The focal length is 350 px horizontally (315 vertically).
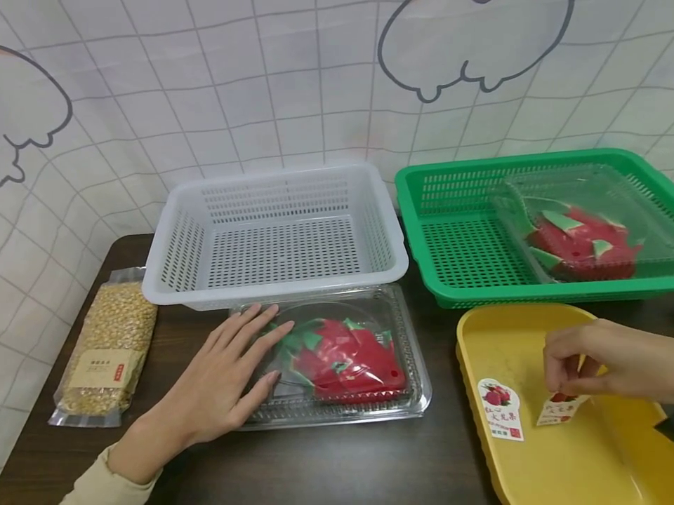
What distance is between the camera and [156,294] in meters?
0.429

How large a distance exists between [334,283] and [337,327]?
0.221 feet

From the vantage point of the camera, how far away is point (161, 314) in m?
0.525

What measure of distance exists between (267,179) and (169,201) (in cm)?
16.7

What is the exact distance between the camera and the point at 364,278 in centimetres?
44.4

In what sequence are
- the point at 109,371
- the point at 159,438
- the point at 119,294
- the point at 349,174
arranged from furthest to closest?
the point at 349,174, the point at 119,294, the point at 109,371, the point at 159,438

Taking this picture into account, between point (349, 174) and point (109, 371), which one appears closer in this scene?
point (109, 371)

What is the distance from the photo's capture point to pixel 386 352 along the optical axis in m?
0.385

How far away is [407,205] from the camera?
0.512 metres

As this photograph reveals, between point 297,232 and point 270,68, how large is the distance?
290mm

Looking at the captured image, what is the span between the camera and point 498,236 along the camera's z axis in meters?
0.599

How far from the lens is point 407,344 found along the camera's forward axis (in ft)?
1.287

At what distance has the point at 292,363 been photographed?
0.402m

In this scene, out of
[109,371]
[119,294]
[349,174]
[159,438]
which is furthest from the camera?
[349,174]

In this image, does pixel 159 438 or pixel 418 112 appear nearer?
pixel 159 438

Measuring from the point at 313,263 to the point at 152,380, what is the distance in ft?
1.006

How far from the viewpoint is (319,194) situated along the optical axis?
0.624m

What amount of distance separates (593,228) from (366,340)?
1.055 feet

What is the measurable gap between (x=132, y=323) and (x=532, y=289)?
0.533 m

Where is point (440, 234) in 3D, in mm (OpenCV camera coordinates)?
(171, -34, 608)

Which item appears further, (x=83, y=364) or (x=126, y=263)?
(x=126, y=263)

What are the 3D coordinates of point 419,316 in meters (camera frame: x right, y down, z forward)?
(0.115, 0.100, 0.506)

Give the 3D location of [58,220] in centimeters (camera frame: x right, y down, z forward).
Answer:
(-41.3, -5.2, 47.5)
